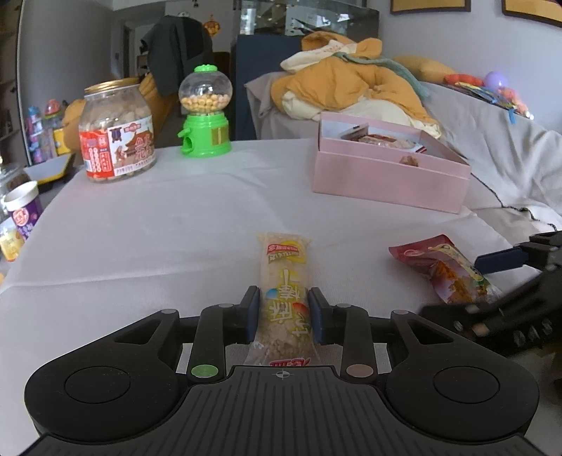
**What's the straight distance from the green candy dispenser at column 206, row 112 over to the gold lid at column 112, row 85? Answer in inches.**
6.2in

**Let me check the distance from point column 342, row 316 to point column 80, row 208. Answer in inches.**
12.4in

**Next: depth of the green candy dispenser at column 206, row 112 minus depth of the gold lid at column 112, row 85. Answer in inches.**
4.3in

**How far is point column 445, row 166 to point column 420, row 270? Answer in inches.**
6.1in

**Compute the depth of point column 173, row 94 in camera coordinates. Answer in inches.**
49.6in

